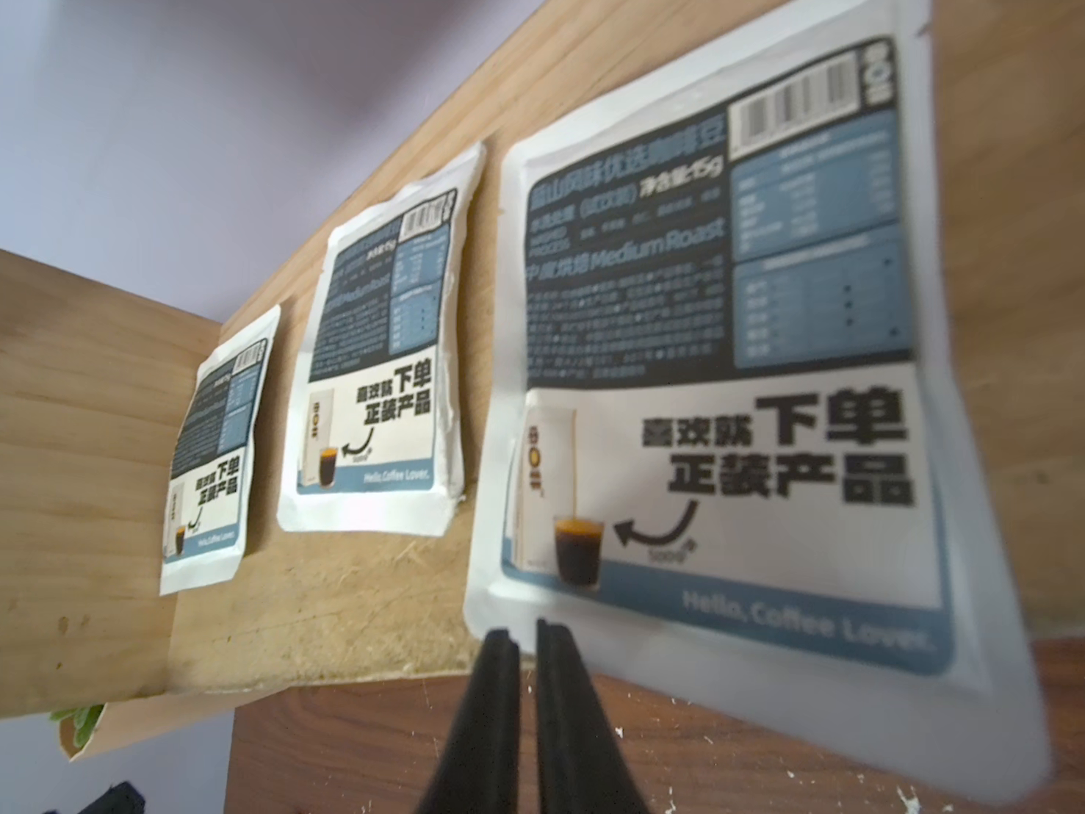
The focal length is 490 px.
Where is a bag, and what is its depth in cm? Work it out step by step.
Location: (732, 506)
Edge pixels: (484, 445), (951, 374)
Apparent size = sqrt((951 - 484)**2 + (445 - 374)**2) = 472 px
Physical size ~ 9.6 cm
Depth = focal length * physical size / apparent size = 490 * 9.6 / 472 = 10.0 cm
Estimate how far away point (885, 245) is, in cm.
8.6
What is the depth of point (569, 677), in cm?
7.9
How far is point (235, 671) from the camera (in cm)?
20.5
